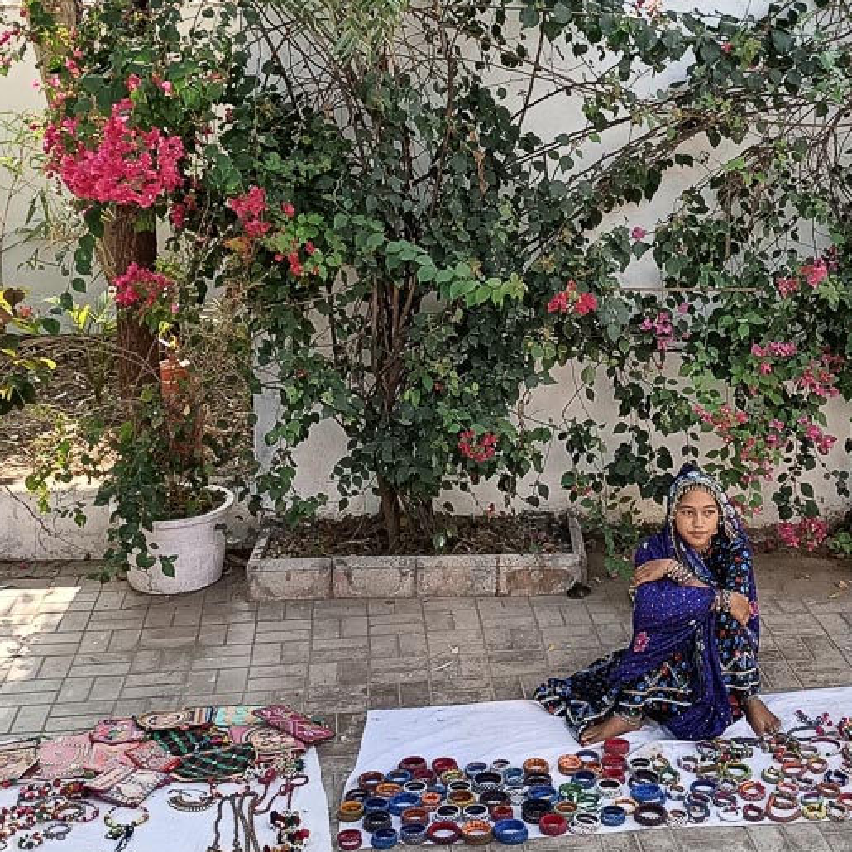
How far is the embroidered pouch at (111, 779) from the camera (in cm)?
418.8
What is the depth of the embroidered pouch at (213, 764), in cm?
430.1
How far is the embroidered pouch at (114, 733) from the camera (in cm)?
447.7
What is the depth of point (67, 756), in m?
4.309
